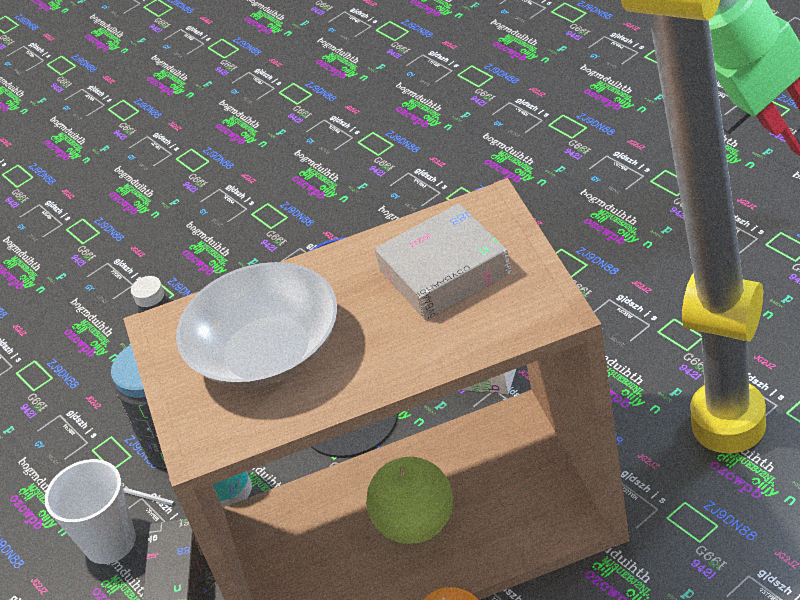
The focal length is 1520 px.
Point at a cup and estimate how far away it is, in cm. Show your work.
Position in the image: (87, 498)
Endpoints: (64, 469), (131, 548)
Apparent size = sqrt((131 - 64)^2 + (548 - 469)^2) = 104 px
Real size ≈ 9.9 cm
Distance = focal length * real size / apparent size = 1520 * 9.9 / 104 = 144.7 cm
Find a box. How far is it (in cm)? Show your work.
Position in the image: (443, 261)
Endpoints: (395, 286), (490, 234)
Apparent size = sqrt((490 - 395)^2 + (286 - 234)^2) = 108 px
Real size ≈ 8.8 cm
Distance = focal length * real size / apparent size = 1520 * 8.8 / 108 = 123.9 cm
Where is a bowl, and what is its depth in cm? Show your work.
Position in the image: (257, 324)
Endpoints: (179, 351), (335, 299)
Apparent size = sqrt((335 - 179)^2 + (351 - 299)^2) = 164 px
Real size ≈ 12.9 cm
Distance = focal length * real size / apparent size = 1520 * 12.9 / 164 = 119.6 cm
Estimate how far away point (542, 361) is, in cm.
139.0
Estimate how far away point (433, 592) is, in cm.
130.9
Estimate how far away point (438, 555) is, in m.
1.380
